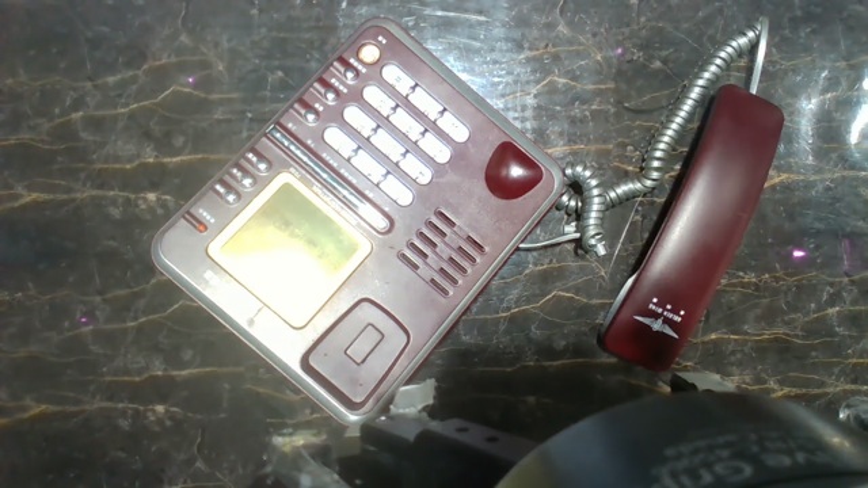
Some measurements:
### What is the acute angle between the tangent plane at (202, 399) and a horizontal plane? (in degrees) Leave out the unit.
0

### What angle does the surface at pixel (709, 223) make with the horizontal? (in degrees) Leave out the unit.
3

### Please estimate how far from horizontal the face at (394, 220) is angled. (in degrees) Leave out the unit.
13

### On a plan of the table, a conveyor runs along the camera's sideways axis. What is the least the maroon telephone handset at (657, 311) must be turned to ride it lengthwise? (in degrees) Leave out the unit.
63

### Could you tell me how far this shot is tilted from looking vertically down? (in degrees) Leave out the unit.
2

